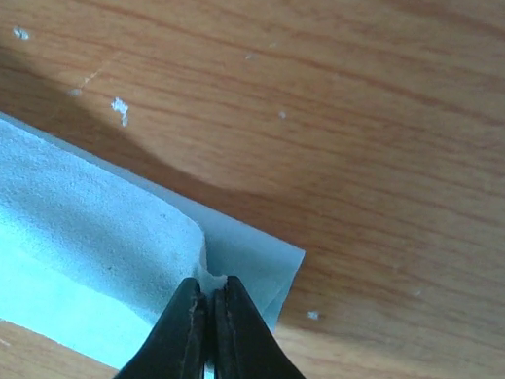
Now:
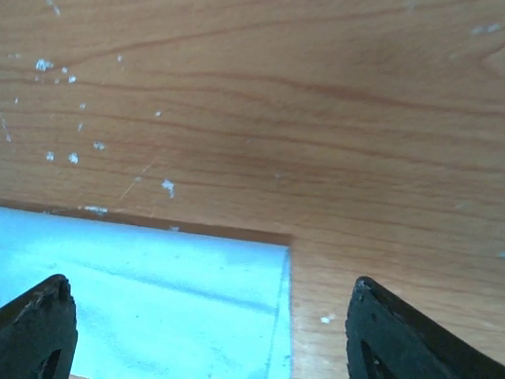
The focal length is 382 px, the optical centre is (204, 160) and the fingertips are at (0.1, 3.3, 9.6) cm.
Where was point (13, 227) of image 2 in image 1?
out of view
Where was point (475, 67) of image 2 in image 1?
out of view
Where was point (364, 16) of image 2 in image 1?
out of view
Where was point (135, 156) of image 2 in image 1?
[75, 57]
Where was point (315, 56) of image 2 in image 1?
out of view
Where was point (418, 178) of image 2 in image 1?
[487, 147]
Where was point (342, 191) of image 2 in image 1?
[372, 150]
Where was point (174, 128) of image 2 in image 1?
[138, 21]
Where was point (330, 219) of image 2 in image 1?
[348, 188]
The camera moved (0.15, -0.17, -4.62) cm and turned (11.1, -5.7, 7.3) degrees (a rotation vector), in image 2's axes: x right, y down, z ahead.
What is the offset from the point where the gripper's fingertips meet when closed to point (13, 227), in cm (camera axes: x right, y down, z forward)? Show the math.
Same point in image 1: out of view, so can't triangulate
Depth: about 17.3 cm
Right of the camera = (x - centre x) * depth / focal length = (13 - 204) * 17.3 / 382 = -8.7 cm
Down from the camera = (y - centre y) * depth / focal length = (227 - 160) * 17.3 / 382 = 3.0 cm
Offset = (right, down, depth) - fingertips = (-8.7, 3.0, 17.3) - (0.1, 3.3, 9.6) = (-8.8, -0.3, 7.7) cm
Between the fingers? no
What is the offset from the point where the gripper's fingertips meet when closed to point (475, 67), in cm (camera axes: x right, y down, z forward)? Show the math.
Same point in image 1: out of view, so can't triangulate
Depth: about 11.7 cm
Right of the camera = (x - centre x) * depth / focal length = (475 - 204) * 11.7 / 382 = 8.3 cm
Down from the camera = (y - centre y) * depth / focal length = (67 - 160) * 11.7 / 382 = -2.8 cm
Offset = (right, down, depth) - fingertips = (8.3, -2.8, 11.7) - (0.1, 3.3, 9.6) = (8.2, -6.1, 2.1) cm
Between the fingers? no
